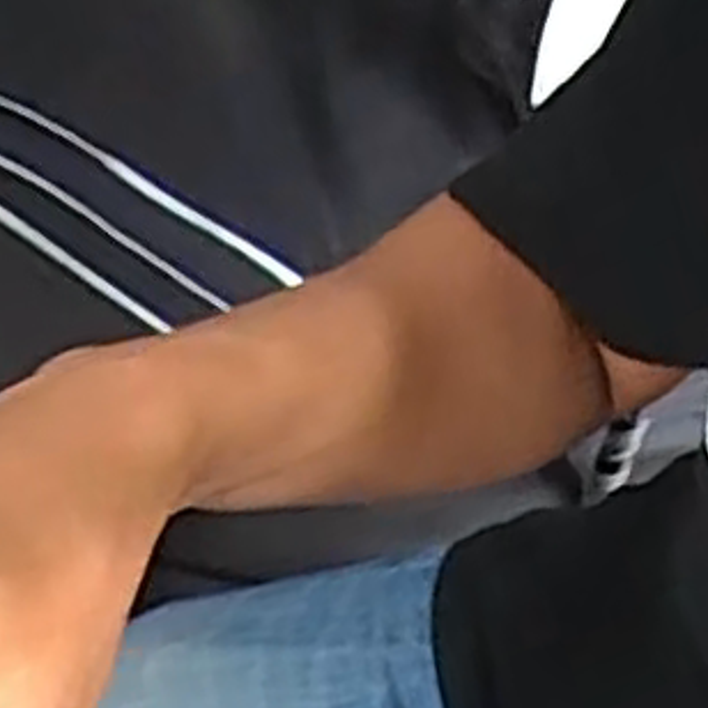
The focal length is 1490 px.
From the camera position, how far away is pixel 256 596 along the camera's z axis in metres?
0.710

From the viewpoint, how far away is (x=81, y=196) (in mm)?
809

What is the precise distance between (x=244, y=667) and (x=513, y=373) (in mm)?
271

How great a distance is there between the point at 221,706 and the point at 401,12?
1.995 feet

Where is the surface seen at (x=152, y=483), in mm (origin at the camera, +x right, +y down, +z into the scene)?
(-45, 29, 336)

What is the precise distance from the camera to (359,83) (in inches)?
39.81

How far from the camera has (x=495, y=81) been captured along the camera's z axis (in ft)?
3.406

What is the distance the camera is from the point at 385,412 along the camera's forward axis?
0.423 m

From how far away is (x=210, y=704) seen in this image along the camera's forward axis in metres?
0.674

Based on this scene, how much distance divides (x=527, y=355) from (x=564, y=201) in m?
0.054

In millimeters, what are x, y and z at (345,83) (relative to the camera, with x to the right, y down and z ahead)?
(-5, -185, 1007)

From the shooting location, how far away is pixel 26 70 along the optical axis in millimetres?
865

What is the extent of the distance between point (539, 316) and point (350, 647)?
0.821 feet

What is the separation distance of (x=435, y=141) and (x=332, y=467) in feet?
1.944

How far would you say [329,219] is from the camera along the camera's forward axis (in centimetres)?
89.9

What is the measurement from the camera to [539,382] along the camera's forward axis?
47.4cm

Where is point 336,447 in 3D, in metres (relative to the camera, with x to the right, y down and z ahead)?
(-0.005, 0.026, 0.415)

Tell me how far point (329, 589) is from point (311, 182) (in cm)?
29.5

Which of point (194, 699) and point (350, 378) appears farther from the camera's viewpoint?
point (194, 699)
